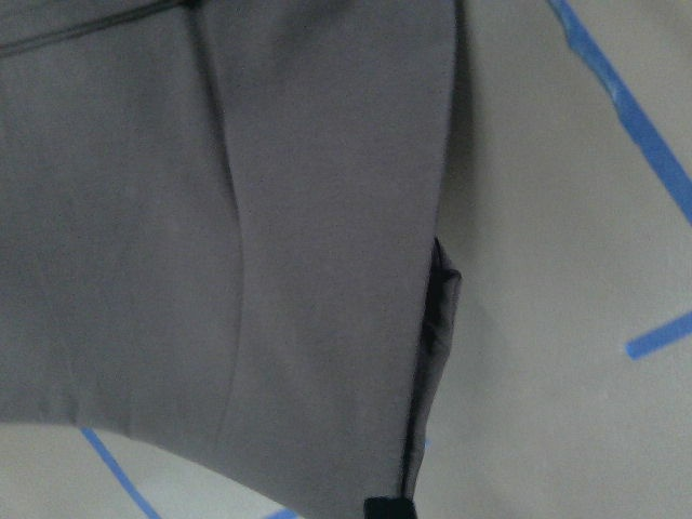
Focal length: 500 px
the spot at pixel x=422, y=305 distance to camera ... 23.4 cm.
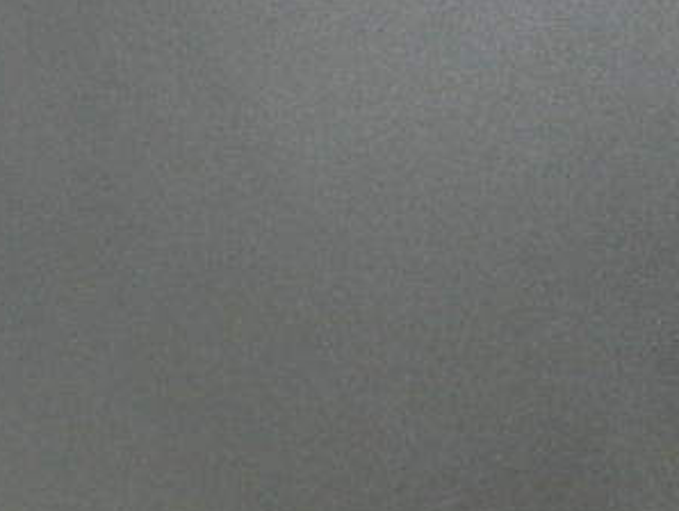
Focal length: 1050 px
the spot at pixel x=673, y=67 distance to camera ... 25.6 cm.
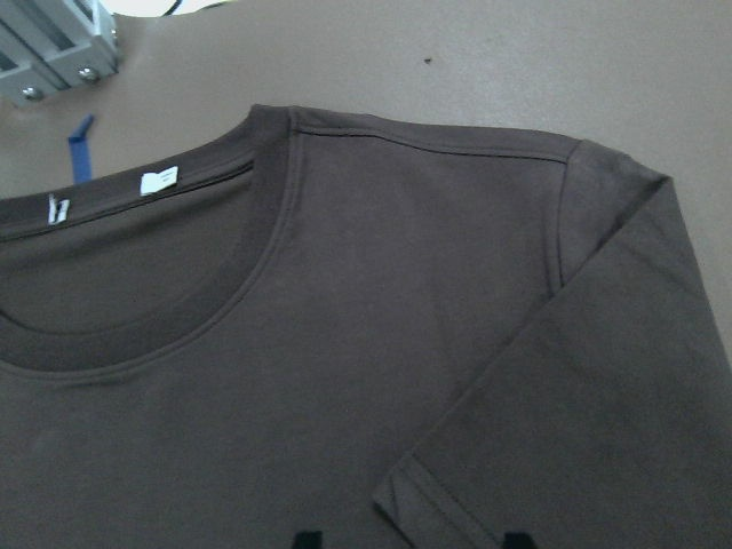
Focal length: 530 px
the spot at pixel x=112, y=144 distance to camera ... 27.7 cm.
